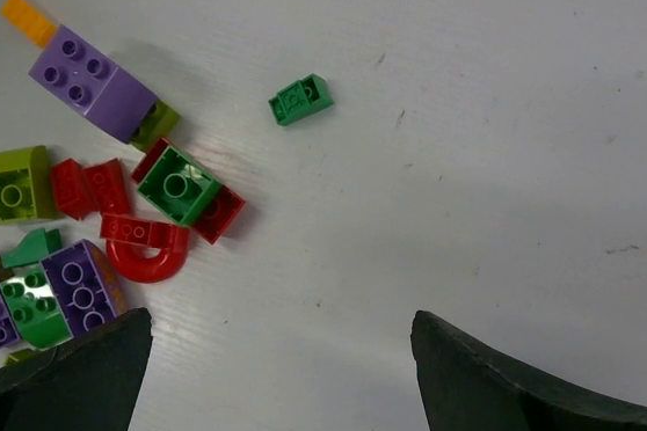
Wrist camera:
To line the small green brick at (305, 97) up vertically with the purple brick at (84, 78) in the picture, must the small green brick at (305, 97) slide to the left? Yes
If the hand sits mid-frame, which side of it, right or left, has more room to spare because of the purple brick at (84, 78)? Right
